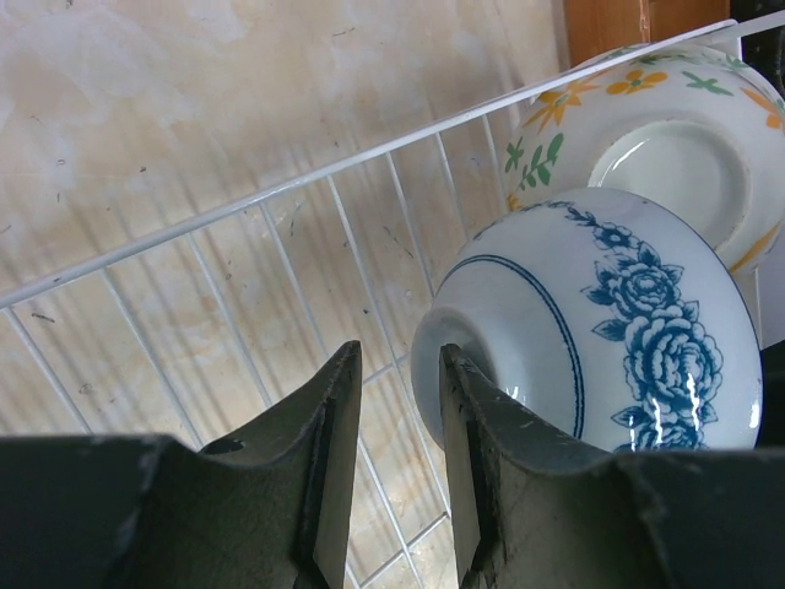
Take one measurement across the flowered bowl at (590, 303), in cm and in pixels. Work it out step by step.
Actual size ~ 8.7 cm
Opposite edges: (423, 319), (750, 319)
Apparent size = 750 - 423 = 327 px
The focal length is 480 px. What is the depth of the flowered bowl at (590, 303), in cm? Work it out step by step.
Depth = focal length * actual size / apparent size = 480 * 8.7 / 327 = 12.8 cm
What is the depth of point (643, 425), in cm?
11.6
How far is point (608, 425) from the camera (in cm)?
11.7
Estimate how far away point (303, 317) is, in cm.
22.5
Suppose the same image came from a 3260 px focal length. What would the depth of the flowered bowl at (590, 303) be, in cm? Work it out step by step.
Depth = focal length * actual size / apparent size = 3260 * 8.7 / 327 = 86.7 cm
